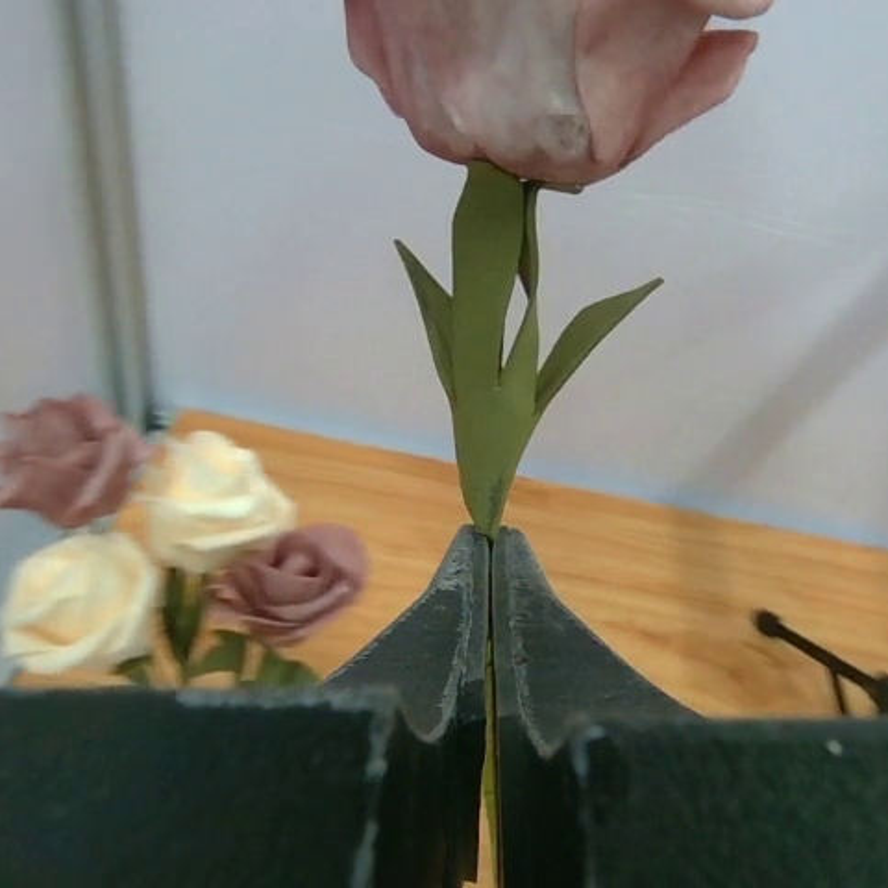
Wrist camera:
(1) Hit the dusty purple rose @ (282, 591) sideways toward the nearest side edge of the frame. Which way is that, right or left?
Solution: left
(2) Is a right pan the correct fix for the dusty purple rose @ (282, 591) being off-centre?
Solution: no
